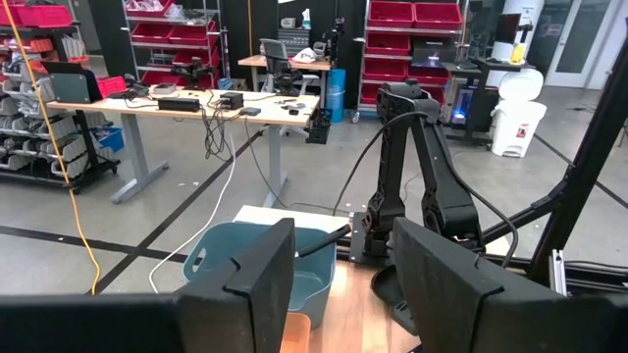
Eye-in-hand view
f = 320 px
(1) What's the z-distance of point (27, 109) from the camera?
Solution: Approx. 2.3 m
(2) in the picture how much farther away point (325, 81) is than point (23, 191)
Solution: Approx. 1.6 m
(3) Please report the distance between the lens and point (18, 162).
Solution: Approx. 2.6 m
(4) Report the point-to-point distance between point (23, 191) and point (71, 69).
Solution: Approx. 1.3 m
